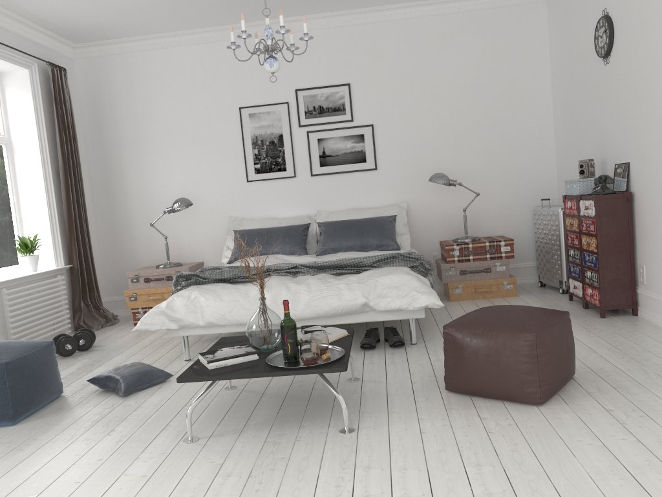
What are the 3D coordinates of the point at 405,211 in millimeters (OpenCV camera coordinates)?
(776, -383, 6012)

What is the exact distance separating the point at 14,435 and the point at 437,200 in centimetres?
447

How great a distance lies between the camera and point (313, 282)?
13.5 ft

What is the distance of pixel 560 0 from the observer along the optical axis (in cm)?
548

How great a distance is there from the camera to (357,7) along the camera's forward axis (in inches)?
233

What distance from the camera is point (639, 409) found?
2.63 metres

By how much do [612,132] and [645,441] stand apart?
297 centimetres

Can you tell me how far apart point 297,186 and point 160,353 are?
97.4 inches

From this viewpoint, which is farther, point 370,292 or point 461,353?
point 370,292

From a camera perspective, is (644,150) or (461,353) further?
(644,150)

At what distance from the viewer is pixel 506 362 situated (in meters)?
2.79

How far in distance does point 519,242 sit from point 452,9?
2542 millimetres

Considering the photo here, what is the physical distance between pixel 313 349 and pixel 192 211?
4055mm

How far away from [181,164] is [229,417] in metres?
3.97

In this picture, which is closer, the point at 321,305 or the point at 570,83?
the point at 321,305

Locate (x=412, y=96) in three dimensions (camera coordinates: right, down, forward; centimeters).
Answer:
(86, -162, 609)

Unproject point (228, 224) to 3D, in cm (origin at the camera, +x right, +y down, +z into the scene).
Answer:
(-111, -26, 621)

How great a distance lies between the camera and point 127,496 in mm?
2260

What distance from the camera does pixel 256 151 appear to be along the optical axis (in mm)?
6265

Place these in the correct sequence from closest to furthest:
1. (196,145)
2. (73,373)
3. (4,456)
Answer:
(4,456) < (73,373) < (196,145)

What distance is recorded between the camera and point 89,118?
21.0ft

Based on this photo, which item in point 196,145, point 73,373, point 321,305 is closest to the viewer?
point 321,305

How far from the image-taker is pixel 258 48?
12.3 feet
